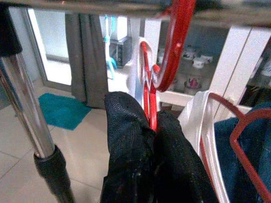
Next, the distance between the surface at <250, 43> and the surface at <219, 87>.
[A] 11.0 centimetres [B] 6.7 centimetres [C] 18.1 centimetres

C

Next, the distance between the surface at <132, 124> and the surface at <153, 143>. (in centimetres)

1.1 centimetres

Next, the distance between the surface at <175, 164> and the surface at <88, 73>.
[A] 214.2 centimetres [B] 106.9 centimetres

B

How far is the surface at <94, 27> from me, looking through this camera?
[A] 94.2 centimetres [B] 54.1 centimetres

A

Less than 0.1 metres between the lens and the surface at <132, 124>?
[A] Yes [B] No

A

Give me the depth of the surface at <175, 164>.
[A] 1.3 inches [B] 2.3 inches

B

